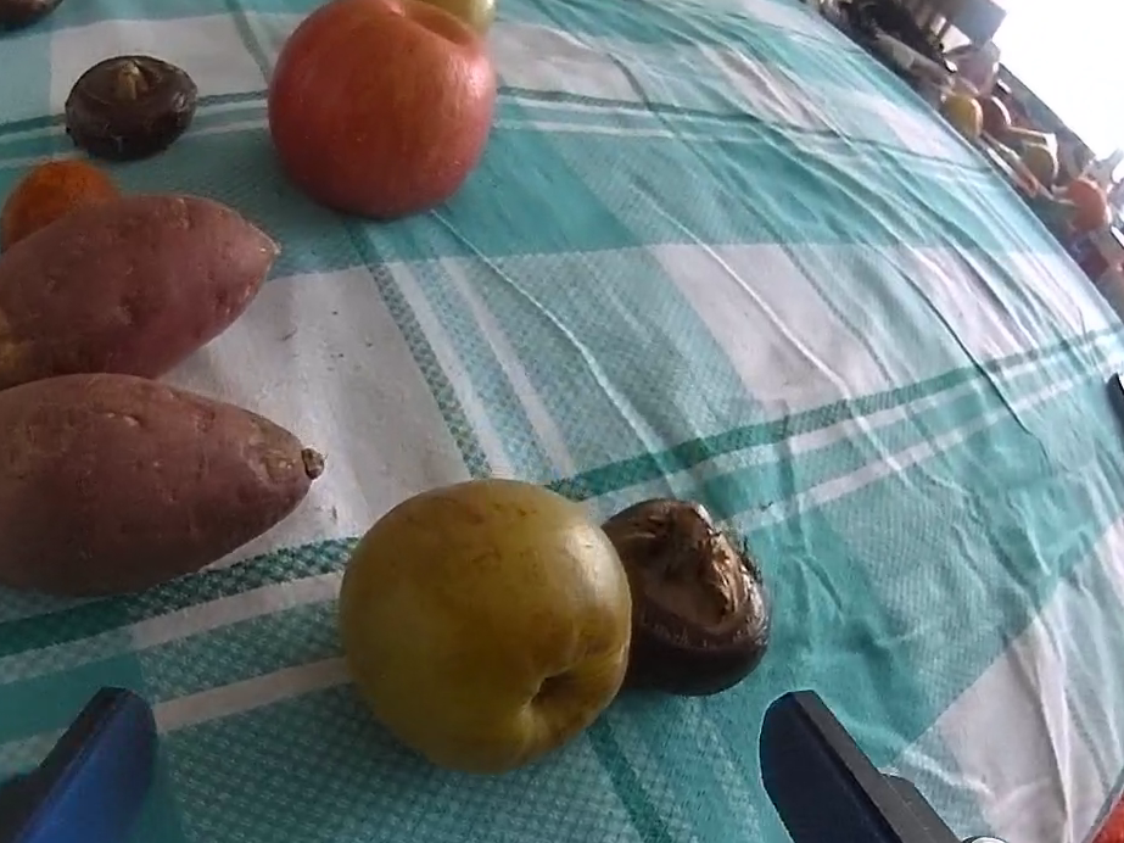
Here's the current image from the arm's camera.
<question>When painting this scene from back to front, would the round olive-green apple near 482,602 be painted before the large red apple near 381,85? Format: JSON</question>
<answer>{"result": "no"}</answer>
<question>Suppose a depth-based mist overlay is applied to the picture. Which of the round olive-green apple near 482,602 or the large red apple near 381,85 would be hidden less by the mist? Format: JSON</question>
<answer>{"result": "the round olive-green apple"}</answer>
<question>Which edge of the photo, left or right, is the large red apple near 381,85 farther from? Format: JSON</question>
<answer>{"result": "right"}</answer>
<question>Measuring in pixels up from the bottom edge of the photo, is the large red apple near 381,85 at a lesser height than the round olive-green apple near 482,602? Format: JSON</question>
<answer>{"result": "no"}</answer>
